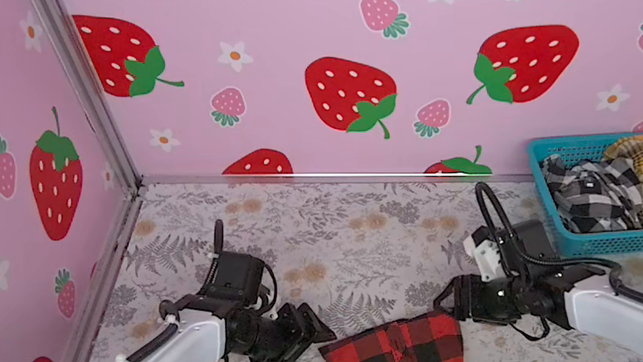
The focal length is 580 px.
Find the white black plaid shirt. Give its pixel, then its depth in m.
(609, 184), 1.101 m
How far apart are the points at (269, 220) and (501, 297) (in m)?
0.536
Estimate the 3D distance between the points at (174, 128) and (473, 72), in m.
0.608
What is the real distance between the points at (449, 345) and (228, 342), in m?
0.399
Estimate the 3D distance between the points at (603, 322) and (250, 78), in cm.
76.5
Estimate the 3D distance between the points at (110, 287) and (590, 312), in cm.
85.7
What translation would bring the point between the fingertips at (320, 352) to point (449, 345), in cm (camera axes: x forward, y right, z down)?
3.7, 20.5, -0.4
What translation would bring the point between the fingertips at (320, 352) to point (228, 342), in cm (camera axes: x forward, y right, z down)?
-23.4, -8.3, -6.0
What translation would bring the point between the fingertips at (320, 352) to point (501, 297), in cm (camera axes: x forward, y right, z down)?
-8.4, 26.5, -9.5
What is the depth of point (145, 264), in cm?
109.7
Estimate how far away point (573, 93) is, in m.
1.116
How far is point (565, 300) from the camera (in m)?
0.682
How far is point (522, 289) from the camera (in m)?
0.788
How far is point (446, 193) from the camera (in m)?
1.216
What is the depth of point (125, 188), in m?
1.244
